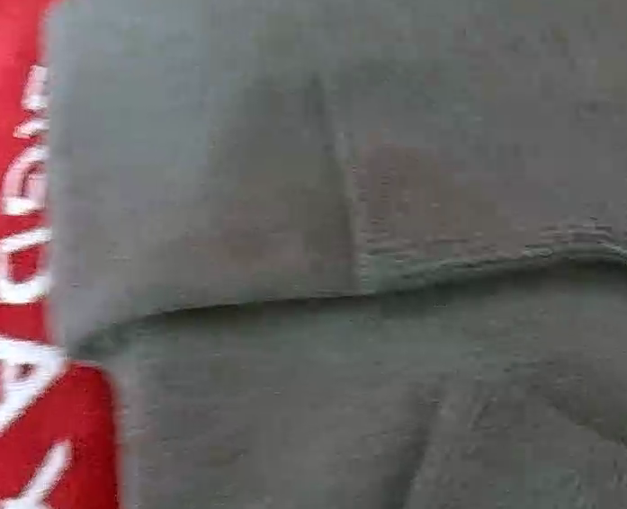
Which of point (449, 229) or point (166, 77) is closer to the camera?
point (449, 229)

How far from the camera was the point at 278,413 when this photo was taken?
0.14 meters

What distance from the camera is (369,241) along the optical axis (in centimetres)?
14.8

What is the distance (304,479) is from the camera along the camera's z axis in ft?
0.44

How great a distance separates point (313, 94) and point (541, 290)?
9.3 cm

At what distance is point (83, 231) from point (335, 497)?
0.11 metres

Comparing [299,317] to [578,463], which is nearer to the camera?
[578,463]

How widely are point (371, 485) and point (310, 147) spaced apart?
99 millimetres

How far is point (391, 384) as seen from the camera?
0.14 metres

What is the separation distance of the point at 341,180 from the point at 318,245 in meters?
0.02

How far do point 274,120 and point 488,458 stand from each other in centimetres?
11.8

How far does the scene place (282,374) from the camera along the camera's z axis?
14.7cm

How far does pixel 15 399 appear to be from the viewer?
6.79 inches

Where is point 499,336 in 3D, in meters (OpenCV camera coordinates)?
(0.049, 0.021, 0.140)

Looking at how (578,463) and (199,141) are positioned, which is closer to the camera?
(578,463)

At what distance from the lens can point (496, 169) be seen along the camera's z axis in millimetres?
152

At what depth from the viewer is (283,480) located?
13.4 cm

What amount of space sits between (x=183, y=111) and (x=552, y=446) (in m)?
0.15

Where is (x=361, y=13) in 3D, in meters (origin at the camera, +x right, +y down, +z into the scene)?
(0.013, -0.089, 0.190)

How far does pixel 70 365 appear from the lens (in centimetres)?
17.3

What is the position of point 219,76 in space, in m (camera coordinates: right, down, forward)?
(-0.034, -0.062, 0.184)
